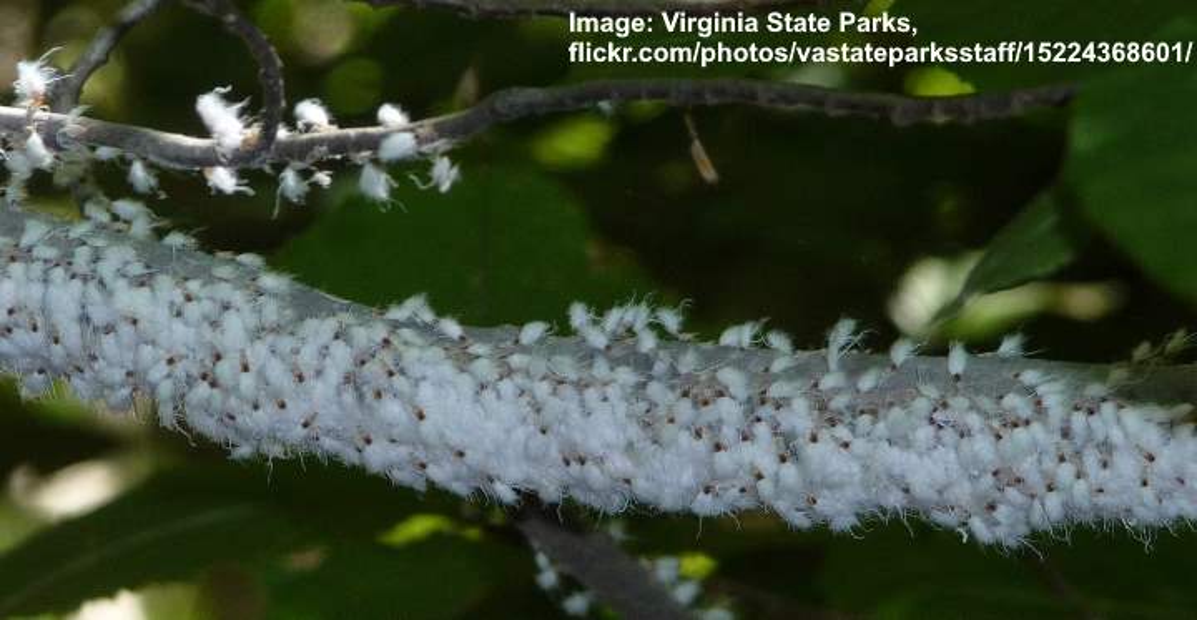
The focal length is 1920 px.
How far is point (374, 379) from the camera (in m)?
0.267
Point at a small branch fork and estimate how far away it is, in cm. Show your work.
Position in the image: (532, 103)
Endpoints: (0, 128), (1073, 95)
Span in pixels = √((1073 - 0)² + (128 - 95)²) = 1074 px
Actual span ≈ 15.5 cm
Depth = focal length · actual span / span in pixels = 1920 · 15.5 / 1074 = 27.7 cm
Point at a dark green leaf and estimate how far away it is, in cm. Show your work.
Position in the image: (1023, 251)
Endpoints: (940, 313), (1068, 220)
Span in pixels = √((1068 - 940)² + (313 - 220)²) = 158 px
Actual span ≈ 2.3 cm
Depth = focal length · actual span / span in pixels = 1920 · 2.3 / 158 = 27.9 cm
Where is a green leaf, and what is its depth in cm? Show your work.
Position in the image: (463, 248)
Endpoints: (283, 248), (649, 285)
Span in pixels = √((649 - 283)² + (285 - 248)²) = 368 px
Actual span ≈ 7.1 cm
Depth = focal length · actual span / span in pixels = 1920 · 7.1 / 368 = 37.0 cm
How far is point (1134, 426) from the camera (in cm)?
25.8
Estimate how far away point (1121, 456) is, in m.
0.259
